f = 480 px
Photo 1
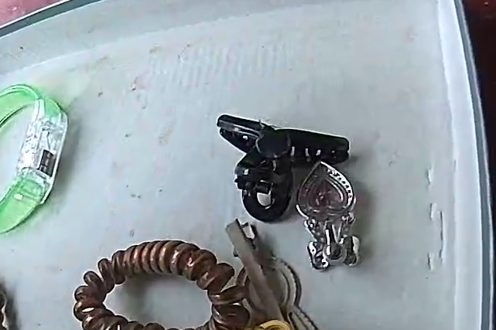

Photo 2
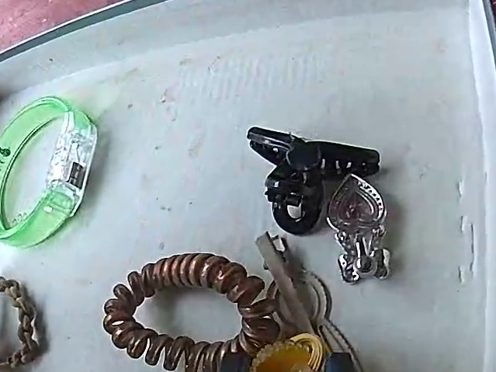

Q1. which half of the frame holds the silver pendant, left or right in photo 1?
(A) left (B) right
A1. B

